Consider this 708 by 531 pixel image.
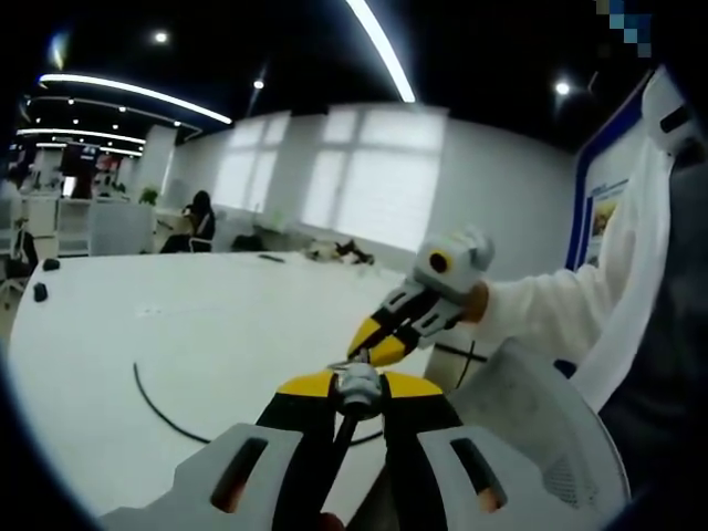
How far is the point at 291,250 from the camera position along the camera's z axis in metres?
2.48

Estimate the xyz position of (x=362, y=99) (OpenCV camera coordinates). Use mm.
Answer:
(61, -2227, 2515)

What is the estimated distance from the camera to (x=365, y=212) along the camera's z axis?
2.62 meters

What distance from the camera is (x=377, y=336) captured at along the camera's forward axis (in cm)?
24.1

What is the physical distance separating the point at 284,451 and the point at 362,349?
18.5 centimetres

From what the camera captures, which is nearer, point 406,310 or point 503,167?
point 406,310

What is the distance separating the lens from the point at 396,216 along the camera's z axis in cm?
250.5

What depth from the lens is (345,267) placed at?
5.623 ft

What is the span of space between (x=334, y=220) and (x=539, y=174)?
8.204ft

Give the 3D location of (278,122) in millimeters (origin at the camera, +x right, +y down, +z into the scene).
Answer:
(-1244, -2281, 3014)

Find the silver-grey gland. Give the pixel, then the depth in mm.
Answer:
[360, 387], 89 mm

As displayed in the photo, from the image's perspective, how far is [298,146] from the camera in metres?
2.91

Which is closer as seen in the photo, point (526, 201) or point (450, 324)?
point (450, 324)

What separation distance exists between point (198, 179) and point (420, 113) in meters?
4.27

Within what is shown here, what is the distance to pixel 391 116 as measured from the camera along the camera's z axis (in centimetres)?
241.9

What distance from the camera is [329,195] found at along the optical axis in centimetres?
277.2

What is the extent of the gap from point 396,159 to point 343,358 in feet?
8.05

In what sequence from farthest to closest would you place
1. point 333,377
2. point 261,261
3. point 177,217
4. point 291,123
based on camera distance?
point 291,123
point 177,217
point 261,261
point 333,377
